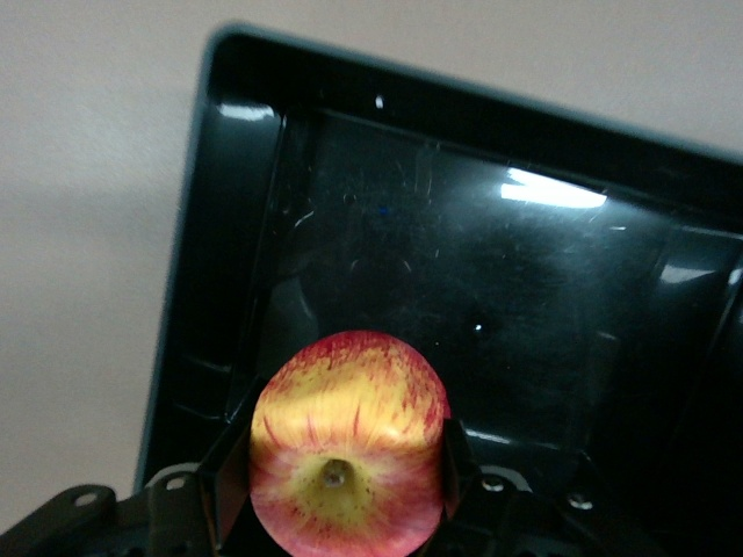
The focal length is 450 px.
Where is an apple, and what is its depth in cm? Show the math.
Pixel: (346, 484)
Edges: (250, 443), (441, 443)
Span in pixels = 441 - 250 = 191 px
Physical span ≈ 5.8 cm
Distance = focal length * physical span / span in pixels = 450 * 5.8 / 191 = 13.7 cm
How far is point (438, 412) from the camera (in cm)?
14.2
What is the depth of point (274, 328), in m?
0.30
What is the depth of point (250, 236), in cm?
27.1
